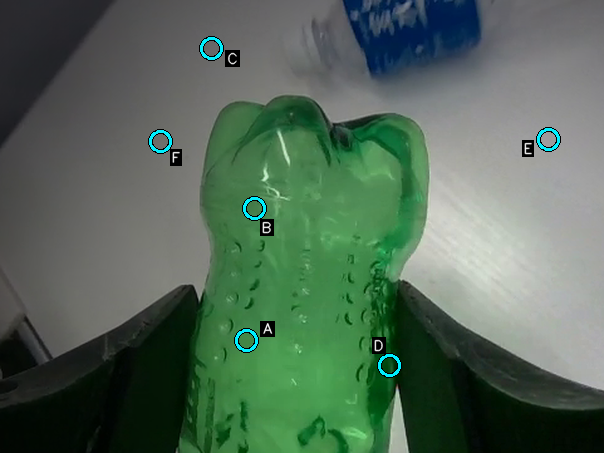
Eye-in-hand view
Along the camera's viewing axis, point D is 4.6 inches out.
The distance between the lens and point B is 4.4 inches.
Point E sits 10.9 inches from the camera.
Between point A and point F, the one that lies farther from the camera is point F.
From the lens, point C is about 14.8 inches away.
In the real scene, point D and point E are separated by 8.5 inches, point to point.
